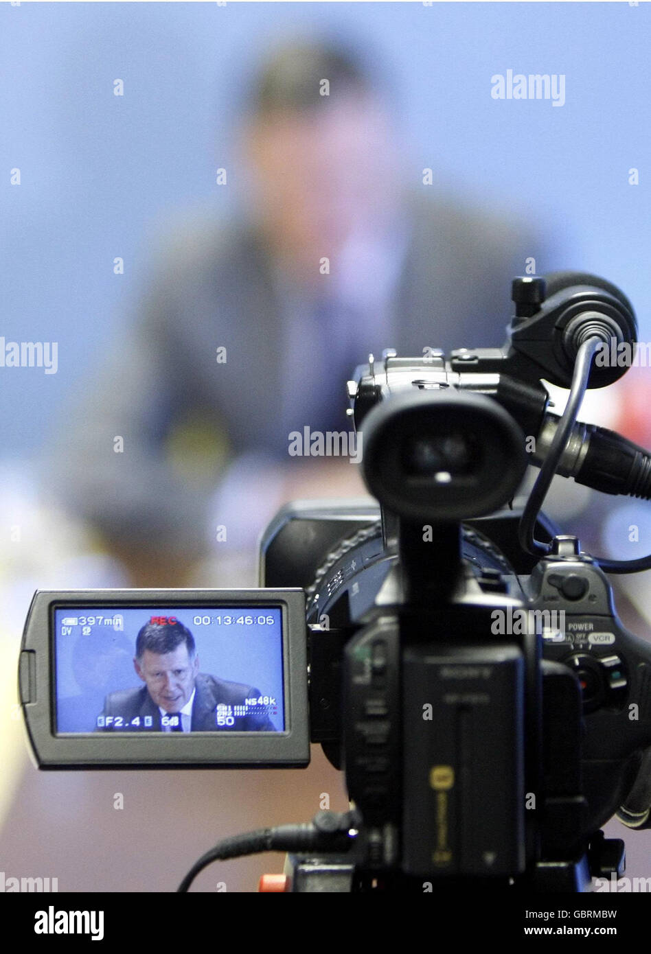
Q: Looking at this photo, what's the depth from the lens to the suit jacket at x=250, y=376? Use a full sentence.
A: The suit jacket at x=250, y=376 appears at a camera distance of 189.3cm.
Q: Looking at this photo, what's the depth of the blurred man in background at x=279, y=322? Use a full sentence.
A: The blurred man in background at x=279, y=322 appears at a camera distance of 188.7cm.
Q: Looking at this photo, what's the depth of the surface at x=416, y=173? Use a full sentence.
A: The surface at x=416, y=173 appears at a camera distance of 189.0cm.
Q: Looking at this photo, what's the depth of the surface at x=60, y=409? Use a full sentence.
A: The surface at x=60, y=409 appears at a camera distance of 192.3cm.
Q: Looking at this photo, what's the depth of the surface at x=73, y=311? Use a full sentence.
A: The surface at x=73, y=311 appears at a camera distance of 192.6cm.
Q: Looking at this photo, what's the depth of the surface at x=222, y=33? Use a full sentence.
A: The surface at x=222, y=33 appears at a camera distance of 188.6cm.
